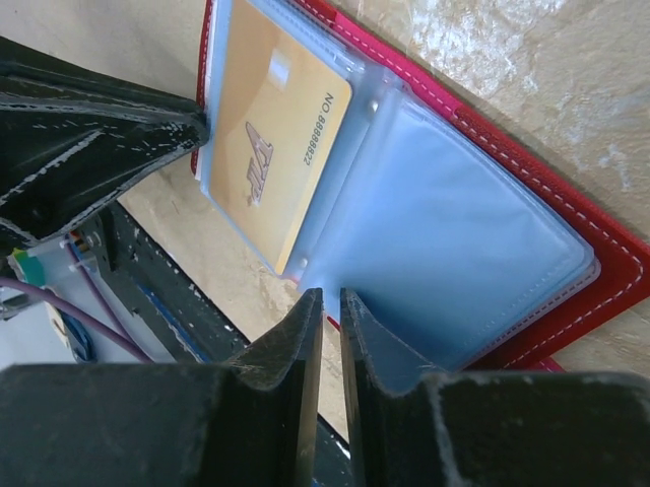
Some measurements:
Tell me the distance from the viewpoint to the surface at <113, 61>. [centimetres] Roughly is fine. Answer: That's 22 centimetres.
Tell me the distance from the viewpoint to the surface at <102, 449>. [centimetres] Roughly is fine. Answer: That's 3 centimetres.
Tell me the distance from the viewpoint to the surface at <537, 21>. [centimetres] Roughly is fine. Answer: That's 8 centimetres.
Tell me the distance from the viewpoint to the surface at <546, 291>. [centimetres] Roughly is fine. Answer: That's 9 centimetres.
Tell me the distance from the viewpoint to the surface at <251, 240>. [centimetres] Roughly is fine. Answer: That's 17 centimetres.
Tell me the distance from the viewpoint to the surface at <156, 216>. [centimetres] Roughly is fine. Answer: That's 26 centimetres.
